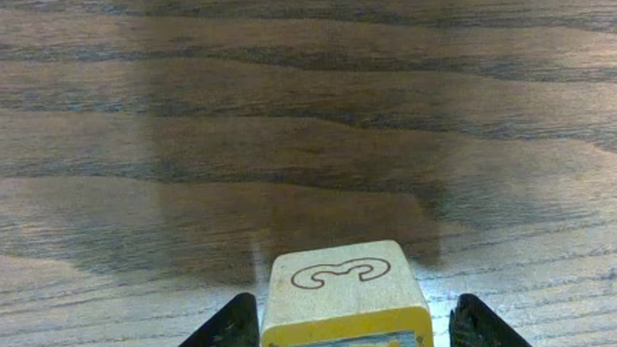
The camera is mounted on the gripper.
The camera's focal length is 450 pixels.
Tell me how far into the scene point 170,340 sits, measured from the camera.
4in.
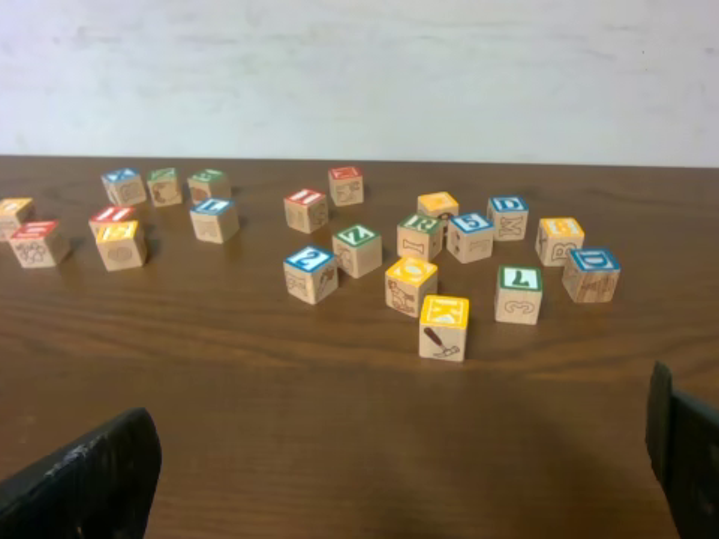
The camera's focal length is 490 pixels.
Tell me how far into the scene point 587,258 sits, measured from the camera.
14in.
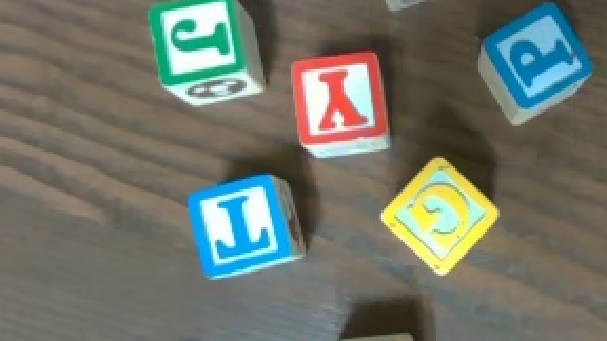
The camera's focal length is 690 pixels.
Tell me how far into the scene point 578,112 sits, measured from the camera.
10in.
